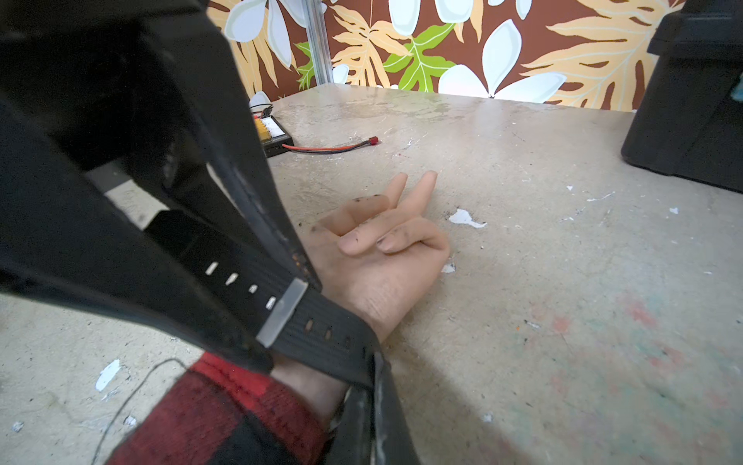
**Would you say the red cuff is left or right of the gripper?**
left

**What lateral offset separates the red-and-black plaid sleeve from the gripper's fingertips in inches? Number only. Positive means right.**
-1.7

**I'd like the distance from the camera to the red cuff. Use inches. Number only.**
3.2

